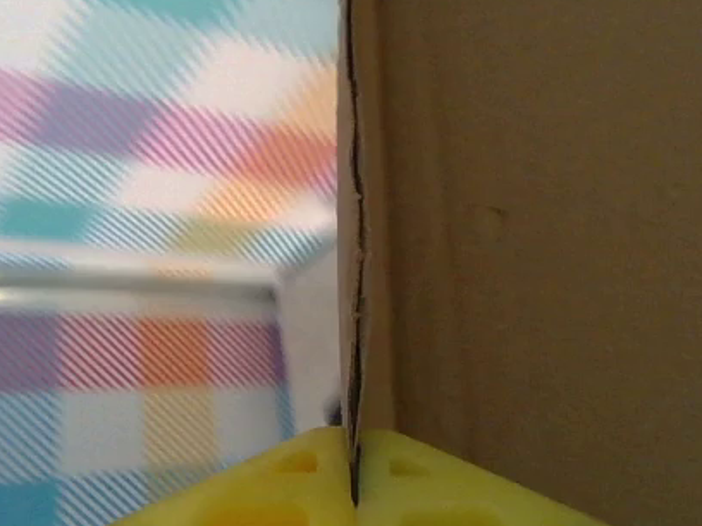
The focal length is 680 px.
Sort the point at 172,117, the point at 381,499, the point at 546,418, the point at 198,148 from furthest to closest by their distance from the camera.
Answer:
1. the point at 198,148
2. the point at 172,117
3. the point at 546,418
4. the point at 381,499

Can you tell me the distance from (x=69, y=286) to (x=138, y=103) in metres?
0.335

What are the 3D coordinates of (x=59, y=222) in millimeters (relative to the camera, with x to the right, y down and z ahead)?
(-285, -40, 654)

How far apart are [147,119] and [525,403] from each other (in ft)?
1.390

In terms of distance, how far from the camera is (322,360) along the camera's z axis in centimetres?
77.0

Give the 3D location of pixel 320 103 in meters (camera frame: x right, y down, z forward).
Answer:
(-0.024, -0.130, 0.543)

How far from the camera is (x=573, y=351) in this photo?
18.5 cm

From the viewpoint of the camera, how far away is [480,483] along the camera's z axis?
76mm

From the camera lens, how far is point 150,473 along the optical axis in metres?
0.751

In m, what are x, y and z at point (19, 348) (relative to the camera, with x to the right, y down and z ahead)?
(-0.354, 0.090, 0.724)

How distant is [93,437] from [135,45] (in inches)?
18.11

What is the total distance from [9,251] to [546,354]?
2.124ft

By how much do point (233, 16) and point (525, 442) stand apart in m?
0.350

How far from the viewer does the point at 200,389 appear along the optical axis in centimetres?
82.1

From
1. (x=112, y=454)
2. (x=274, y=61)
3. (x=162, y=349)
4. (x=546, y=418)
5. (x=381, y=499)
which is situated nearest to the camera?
(x=381, y=499)

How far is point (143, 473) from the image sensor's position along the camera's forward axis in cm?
74.7

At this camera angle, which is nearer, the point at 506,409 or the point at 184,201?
the point at 506,409

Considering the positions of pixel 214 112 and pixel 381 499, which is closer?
pixel 381 499

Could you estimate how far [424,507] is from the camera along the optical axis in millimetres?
73

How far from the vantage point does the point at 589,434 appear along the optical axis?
181 mm

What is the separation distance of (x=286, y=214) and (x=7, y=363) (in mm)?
332

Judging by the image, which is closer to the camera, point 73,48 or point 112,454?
point 73,48

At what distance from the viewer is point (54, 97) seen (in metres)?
0.477
